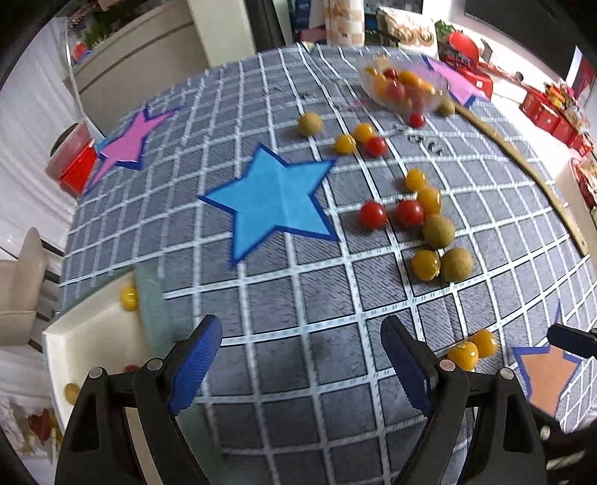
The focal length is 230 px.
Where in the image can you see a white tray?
(93,336)

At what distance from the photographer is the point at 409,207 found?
157mm

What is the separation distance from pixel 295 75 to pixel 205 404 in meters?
0.439

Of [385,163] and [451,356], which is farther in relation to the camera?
[385,163]

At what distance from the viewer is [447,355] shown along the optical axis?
0.128 metres

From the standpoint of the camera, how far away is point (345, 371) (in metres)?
0.136

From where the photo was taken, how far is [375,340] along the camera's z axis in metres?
0.142

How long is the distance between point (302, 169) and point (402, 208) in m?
0.097

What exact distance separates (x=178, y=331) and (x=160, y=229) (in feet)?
0.338

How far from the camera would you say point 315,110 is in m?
0.239

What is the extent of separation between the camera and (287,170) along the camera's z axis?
0.672ft

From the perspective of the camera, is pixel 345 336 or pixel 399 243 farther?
pixel 399 243

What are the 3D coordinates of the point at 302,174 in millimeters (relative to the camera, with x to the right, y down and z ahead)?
(2, -73, 201)

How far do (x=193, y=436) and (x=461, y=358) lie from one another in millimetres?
185

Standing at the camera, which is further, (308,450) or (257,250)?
(257,250)

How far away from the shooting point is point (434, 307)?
14.4cm

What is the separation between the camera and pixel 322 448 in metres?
0.115

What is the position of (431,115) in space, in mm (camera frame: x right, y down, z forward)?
(173, -184, 228)

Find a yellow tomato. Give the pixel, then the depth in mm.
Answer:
(129, 297), 154 mm
